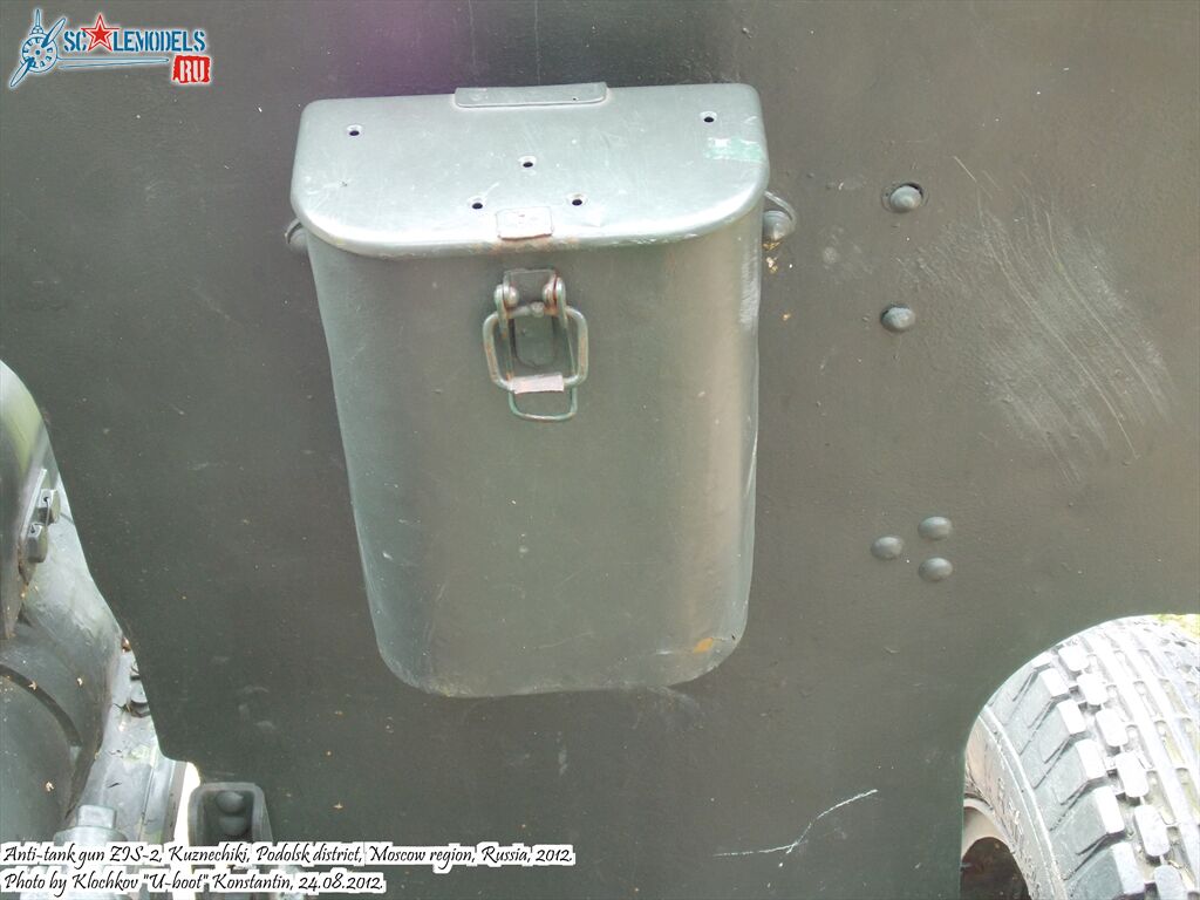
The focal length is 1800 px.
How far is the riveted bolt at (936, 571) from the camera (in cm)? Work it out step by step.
Edge pixels: (918, 569), (953, 569)
Physical size: about 2.2 cm
Size in pixels = 953 - 918 = 35 px
Depth = focal length * physical size / size in pixels = 1800 * 2.2 / 35 = 113.1 cm
